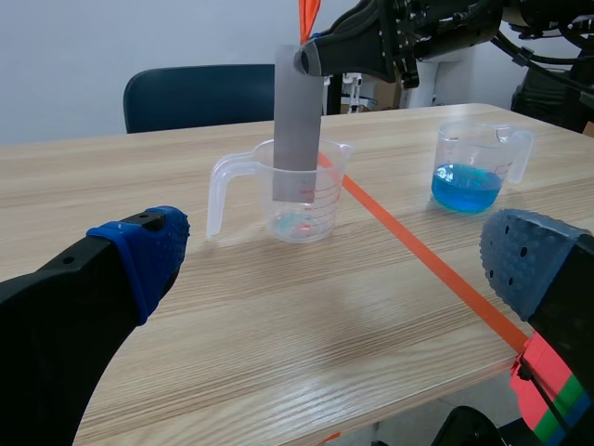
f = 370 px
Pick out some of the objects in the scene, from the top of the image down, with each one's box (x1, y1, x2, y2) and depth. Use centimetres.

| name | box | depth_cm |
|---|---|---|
| dark blue chair | [123, 65, 274, 133] | 74.9 |
| measuring cup with blue liquid | [432, 122, 534, 212] | 40.0 |
| clear plastic measuring cup | [207, 140, 354, 243] | 34.1 |
| orange tape strip | [318, 153, 528, 353] | 28.2 |

